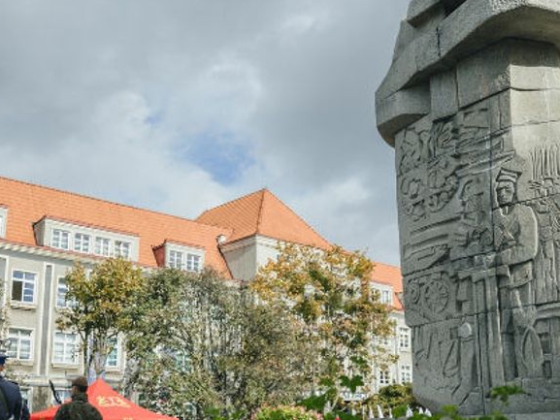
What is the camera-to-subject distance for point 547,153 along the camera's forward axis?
6.58 meters

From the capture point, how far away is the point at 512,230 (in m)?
6.60

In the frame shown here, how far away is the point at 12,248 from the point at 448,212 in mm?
34247

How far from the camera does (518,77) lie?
700cm

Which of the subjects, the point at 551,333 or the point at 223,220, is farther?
the point at 223,220

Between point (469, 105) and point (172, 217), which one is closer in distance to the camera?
point (469, 105)

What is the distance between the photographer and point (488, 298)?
663 cm

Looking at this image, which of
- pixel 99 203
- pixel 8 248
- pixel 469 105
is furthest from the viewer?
pixel 99 203

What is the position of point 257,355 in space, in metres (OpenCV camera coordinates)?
(-0.90, 5.90, 28.72)

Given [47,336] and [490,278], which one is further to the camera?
[47,336]

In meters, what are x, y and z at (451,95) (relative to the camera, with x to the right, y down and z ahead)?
(1.80, -1.19, 7.53)

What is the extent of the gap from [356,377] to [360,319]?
101 feet

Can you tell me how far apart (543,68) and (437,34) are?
115cm

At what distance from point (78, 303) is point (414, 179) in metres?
28.4

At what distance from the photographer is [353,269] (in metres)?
33.9

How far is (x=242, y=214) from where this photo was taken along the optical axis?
48.2 m

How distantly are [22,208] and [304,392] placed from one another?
2048 centimetres

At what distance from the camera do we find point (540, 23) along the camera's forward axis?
22.6ft

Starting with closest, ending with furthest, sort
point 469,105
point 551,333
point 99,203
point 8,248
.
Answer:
point 551,333 → point 469,105 → point 8,248 → point 99,203

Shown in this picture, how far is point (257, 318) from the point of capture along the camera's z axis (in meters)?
29.1

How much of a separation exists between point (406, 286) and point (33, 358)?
3352cm

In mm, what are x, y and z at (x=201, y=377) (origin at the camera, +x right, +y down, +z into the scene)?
(-3091, 6629, 28002)

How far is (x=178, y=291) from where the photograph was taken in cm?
2994
